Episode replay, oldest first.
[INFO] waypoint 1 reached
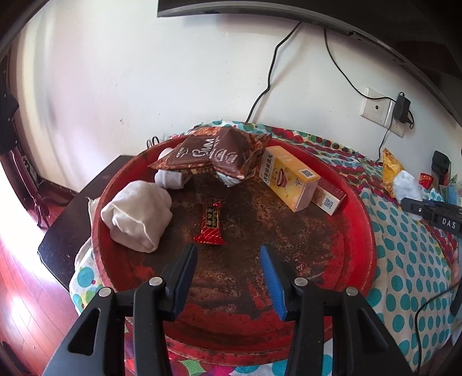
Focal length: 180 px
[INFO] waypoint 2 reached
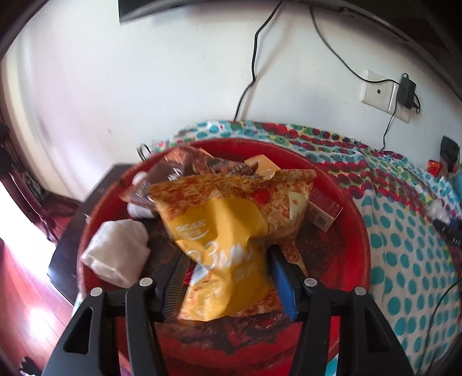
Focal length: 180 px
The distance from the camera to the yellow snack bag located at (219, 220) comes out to 8.9 centimeters.
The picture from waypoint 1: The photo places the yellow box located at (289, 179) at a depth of 21.1 centimeters.
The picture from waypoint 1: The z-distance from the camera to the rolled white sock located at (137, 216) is 14.0 centimeters.
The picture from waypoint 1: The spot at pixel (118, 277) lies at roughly 11.7 centimeters from the camera.
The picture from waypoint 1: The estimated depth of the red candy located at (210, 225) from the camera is 16.9 centimeters.
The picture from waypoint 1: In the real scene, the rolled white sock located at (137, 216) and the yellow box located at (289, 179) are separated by 17.5 centimeters, point to point.
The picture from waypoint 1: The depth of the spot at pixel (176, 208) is 21.1 centimeters.
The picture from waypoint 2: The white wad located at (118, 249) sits 14.1 centimeters from the camera.
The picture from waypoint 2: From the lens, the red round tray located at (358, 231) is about 15.6 centimeters away.
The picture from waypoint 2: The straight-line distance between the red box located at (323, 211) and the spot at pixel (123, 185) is 26.2 centimeters.
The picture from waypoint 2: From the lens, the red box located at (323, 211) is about 18.2 centimeters away.
